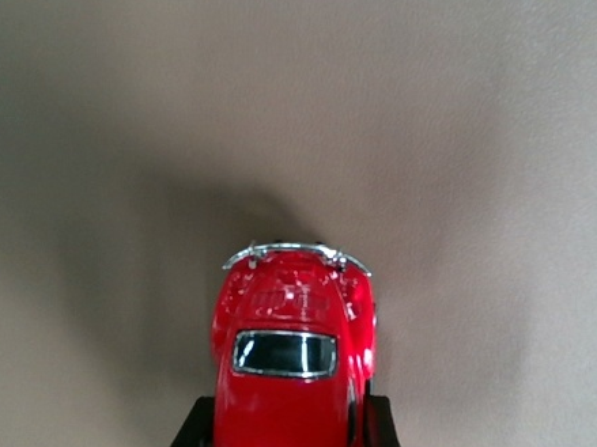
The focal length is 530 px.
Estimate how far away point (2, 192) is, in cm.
16.4
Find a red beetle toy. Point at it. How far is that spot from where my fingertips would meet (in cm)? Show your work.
Where the fingertips would meet: at (290, 425), depth: about 16.4 cm
Red beetle toy: at (294, 314), depth: about 13.2 cm
Forward = object depth - fingertip depth = 13.2 - 16.4 = -3.2 cm
Right of the fingertips: about 0.3 cm
Down from the fingertips: about -4.0 cm
Straight-line distance = sqrt(forward^2 + right^2 + down^2) = sqrt((-3.2)^2 + 0.3^2 + (-4.0)^2) = 5.1 cm
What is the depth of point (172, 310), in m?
0.165
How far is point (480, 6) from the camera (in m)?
0.131
